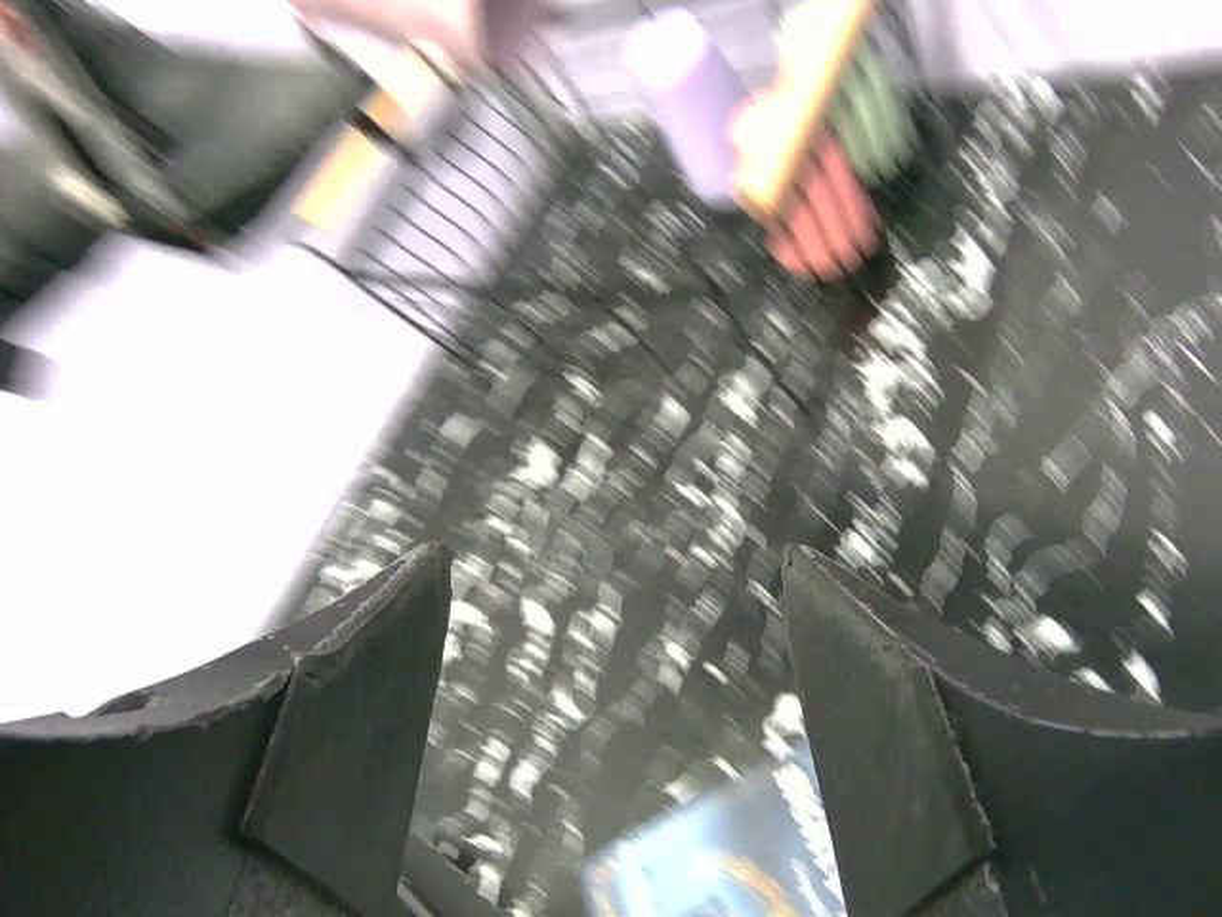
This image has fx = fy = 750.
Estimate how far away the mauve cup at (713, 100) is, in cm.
57.0
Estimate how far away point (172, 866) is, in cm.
6.3
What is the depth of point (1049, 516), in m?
0.412
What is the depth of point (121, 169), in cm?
24.7
